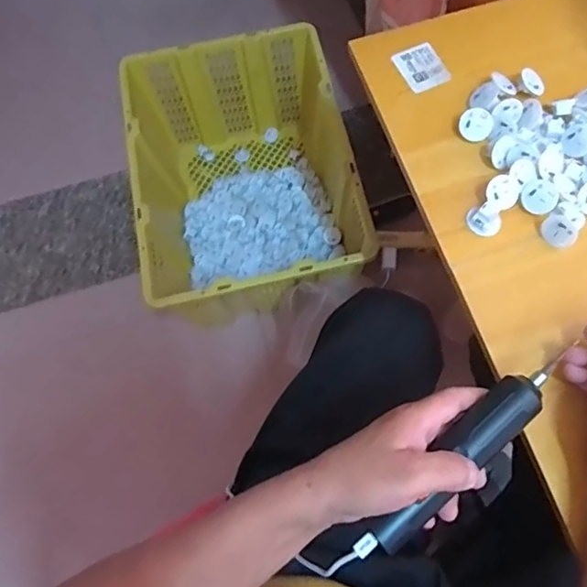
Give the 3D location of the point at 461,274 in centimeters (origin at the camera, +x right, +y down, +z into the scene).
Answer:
(16.0, -1.9, 47.6)

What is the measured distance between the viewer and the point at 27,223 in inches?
42.60

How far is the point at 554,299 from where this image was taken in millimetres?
464

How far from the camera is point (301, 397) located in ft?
1.78

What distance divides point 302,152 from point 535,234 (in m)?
0.70

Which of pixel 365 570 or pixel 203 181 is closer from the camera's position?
pixel 365 570

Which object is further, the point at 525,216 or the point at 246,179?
the point at 246,179

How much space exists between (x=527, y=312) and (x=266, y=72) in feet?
2.43

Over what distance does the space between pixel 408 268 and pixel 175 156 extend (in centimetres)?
56.4

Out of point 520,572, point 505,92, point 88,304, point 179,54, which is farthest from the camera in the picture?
point 88,304

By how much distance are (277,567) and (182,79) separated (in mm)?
870

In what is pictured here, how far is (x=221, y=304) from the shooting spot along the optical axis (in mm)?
995

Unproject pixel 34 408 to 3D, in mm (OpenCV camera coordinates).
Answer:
(-488, 216, 1032)

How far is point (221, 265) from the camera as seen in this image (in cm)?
94.8

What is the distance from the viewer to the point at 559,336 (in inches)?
17.64

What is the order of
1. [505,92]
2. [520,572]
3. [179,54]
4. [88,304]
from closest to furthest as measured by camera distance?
[520,572] < [505,92] < [179,54] < [88,304]

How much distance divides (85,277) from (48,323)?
11.0cm

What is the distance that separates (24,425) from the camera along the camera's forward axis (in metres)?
1.03

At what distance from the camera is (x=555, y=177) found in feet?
1.57

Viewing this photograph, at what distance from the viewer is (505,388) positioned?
394 mm

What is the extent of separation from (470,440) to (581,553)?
122 millimetres

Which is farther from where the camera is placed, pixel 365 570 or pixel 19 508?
pixel 19 508

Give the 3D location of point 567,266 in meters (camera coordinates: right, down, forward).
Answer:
(0.262, -0.027, 0.473)
